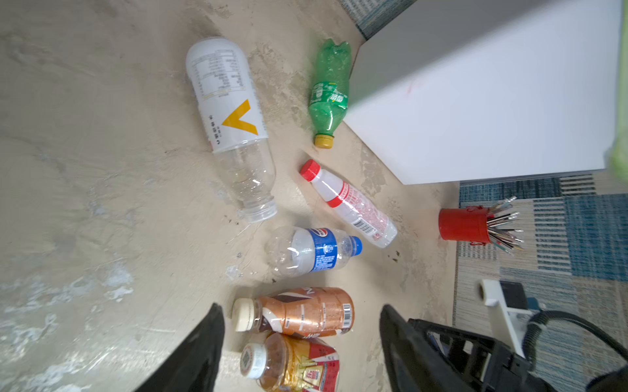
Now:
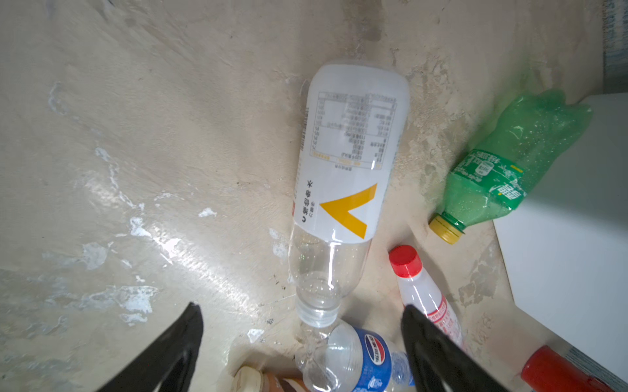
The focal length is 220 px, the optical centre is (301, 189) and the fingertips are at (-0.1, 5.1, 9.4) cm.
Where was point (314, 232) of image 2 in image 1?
[227, 146]
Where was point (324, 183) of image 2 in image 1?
[218, 110]
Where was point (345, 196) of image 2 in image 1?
[232, 111]
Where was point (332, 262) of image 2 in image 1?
[248, 161]
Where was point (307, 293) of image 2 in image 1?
[246, 196]
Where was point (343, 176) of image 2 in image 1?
[226, 100]
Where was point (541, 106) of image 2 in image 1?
[325, 49]
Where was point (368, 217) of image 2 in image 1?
[254, 120]
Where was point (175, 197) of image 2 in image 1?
[119, 176]
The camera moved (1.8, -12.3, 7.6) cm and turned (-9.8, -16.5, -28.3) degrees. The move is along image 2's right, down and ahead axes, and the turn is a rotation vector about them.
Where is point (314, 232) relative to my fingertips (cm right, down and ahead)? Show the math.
In image 1: (227, 146)
Lens distortion: small
Without the rotation = (227, 146) rotated by (9.8, 16.5, 28.3) degrees = (327, 93)
Parallax in y = 93 − 232 = -139 px
Pixels from centre = 93 − 189 = -96 px
Depth = (focal length × move down − pixels from centre × move ahead) / parallax = (220 × (-12.3) − (-96) × 7.6) / (-139) = (-2706 − (-729.6)) / (-139) = -1976.4 / (-139) = 14.2 cm
Right of the camera ≈ 0.8 cm
Down from the camera ≈ 2.6 cm
From the fingertips = (right, down, depth) − fingertips = (0.8, 2.6, 14.2) − (-0.1, 5.1, 9.4) = (0.9, -2.5, 4.8) cm
Would closing now pinch that exact spot? no
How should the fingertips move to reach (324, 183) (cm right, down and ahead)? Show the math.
In image 1: (218, 110)
Lens distortion: small
Without the rotation = (218, 110) rotated by (9.8, 16.5, 28.3) degrees = (336, 53)
Parallax in y = 53 − 183 = -130 px
Pixels from centre = 53 − 189 = -136 px
Depth = (focal length × move down − pixels from centre × move ahead) / parallax = (220 × (-12.3) − (-136) × 7.6) / (-130) = (-2706 − (-1033.6)) / (-130) = -1672.4 / (-130) = 12.9 cm
Right of the camera = (x − centre x) × depth / focal length = (324 − 301) × 12.9 / 220 = 1.3 cm
Down from the camera = (y − centre y) × depth / focal length = (183 − 189) × 12.9 / 220 = -0.4 cm
From the fingertips = (right, down, depth) − fingertips = (1.3, -0.4, 12.9) − (-0.1, 5.1, 9.4) = (1.4, -5.5, 3.5) cm
Would closing now pinch that exact spot? no
